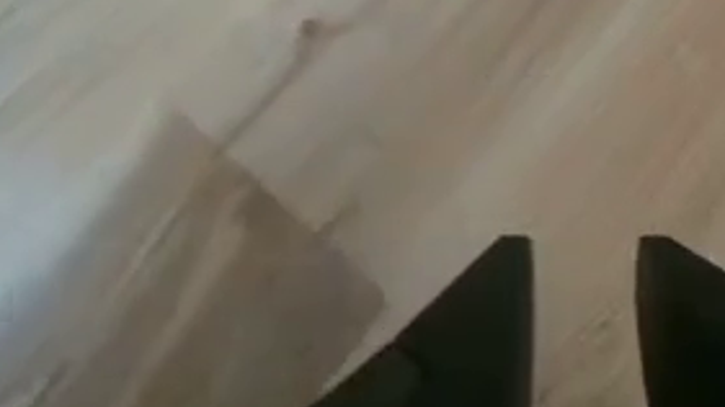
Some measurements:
<question>In this picture, how far from the camera is the spot at (347, 305)? Tell me briefly.</question>
<answer>12.1 centimetres from the camera.</answer>
<question>In this picture, how far from the camera is the spot at (537, 140)? Tell me briefly.</question>
<answer>13.4 centimetres from the camera.</answer>
<question>In this picture, how far from the camera is the spot at (279, 325)? Tell me briefly.</question>
<answer>11.8 centimetres from the camera.</answer>
